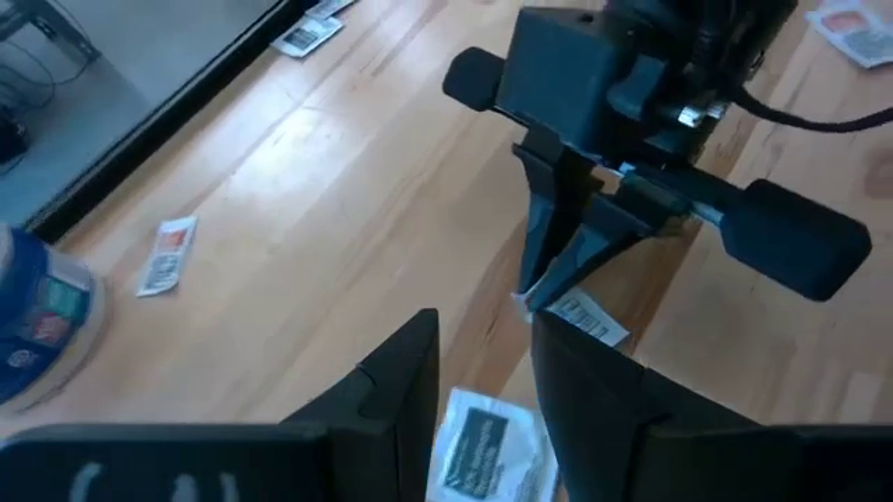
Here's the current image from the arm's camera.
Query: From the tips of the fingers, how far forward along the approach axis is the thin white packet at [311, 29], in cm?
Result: 38.4 centimetres
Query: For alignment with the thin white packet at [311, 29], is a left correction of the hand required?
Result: yes
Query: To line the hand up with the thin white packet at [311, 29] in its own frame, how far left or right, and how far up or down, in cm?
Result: 14.5 centimetres left and 11.3 centimetres up
